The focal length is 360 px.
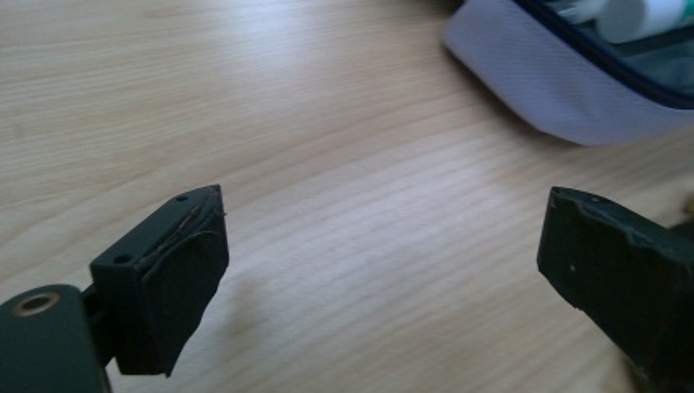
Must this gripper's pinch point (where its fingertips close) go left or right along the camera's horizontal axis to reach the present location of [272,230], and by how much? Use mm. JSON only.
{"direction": "left", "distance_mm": 37}

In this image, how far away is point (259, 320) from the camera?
4.48 inches

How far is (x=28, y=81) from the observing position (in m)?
0.15

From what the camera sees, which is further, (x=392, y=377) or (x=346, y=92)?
(x=346, y=92)

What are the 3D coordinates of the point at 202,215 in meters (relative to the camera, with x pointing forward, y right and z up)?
(0.074, -0.030, -0.004)

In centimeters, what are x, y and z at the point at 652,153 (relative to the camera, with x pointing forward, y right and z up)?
(16.6, 14.3, 2.1)

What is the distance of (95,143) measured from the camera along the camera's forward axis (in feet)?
0.45

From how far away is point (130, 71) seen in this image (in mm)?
157

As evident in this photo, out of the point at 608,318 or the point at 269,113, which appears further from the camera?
the point at 269,113

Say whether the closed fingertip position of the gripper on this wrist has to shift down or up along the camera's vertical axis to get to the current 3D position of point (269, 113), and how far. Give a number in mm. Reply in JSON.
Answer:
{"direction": "up", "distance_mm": 43}

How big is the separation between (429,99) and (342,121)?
4.4cm

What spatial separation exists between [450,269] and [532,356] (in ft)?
0.12

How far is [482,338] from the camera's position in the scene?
0.386 ft

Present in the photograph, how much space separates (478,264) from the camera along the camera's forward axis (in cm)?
13.0

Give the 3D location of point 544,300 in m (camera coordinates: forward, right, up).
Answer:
(0.126, 0.070, -0.037)

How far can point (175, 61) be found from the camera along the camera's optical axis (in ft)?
0.53

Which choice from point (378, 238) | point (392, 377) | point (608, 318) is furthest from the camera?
point (378, 238)

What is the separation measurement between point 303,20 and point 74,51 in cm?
10.7

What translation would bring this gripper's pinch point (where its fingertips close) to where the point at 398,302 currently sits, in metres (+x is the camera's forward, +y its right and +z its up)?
(0.007, 0.008, -0.028)

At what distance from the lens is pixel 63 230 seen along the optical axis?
0.397ft

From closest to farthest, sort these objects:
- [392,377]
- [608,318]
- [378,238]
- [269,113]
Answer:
[608,318] < [392,377] < [378,238] < [269,113]

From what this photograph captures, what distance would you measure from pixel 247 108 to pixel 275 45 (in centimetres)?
4.3

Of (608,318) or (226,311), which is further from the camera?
(226,311)

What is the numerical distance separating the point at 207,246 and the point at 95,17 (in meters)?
0.17

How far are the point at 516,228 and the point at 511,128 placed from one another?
0.05 m

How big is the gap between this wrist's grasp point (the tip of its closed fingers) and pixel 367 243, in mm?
19

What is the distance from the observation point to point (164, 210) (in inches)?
2.82
